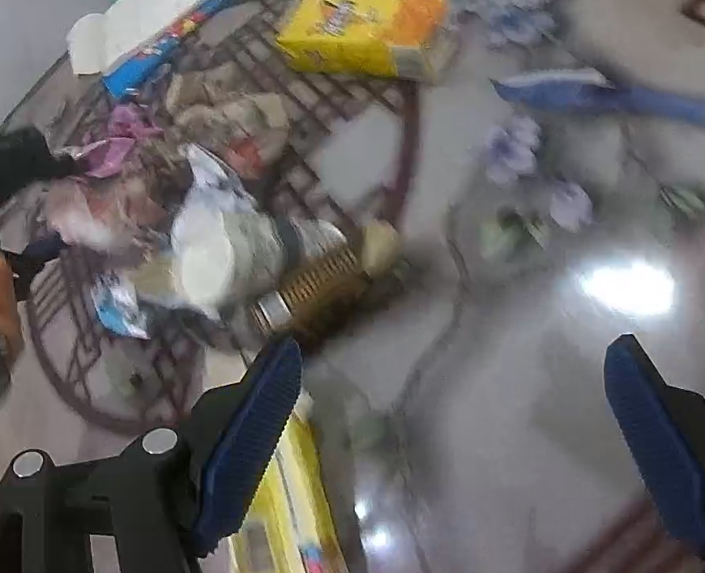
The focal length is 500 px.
depth of the spot at pixel (154,471)
[a] 0.038 m [b] 0.162 m [c] 0.018 m [d] 0.078 m
Answer: [d] 0.078 m
The spot at pixel (201,36): less than 1 m from camera?
[a] No [b] Yes
Answer: [b] Yes
Roughly how far is the spot at pixel (154,471) from the spot at pixel (668,188) in the actual scene?
[a] 0.284 m [b] 0.172 m [c] 0.063 m [d] 0.104 m
Answer: [a] 0.284 m
The spot at pixel (615,373) closer than the spot at pixel (485,431)?
[a] No [b] Yes
Answer: [b] Yes
Depth reading at the spot at pixel (668,188)?
[a] 0.411 m [b] 0.242 m
Answer: [b] 0.242 m
How far off is the spot at pixel (183,186) from whoever took this picture?
[a] 0.369 m [b] 0.810 m
Answer: [a] 0.369 m
Can you tell how far the spot at pixel (432,171) is from the camera?
[a] 0.433 m [b] 0.305 m
Answer: [b] 0.305 m
How far off is the spot at pixel (485,431) from the spot at pixel (615,373)?
[a] 0.148 m [b] 0.232 m [c] 0.361 m
Answer: [a] 0.148 m
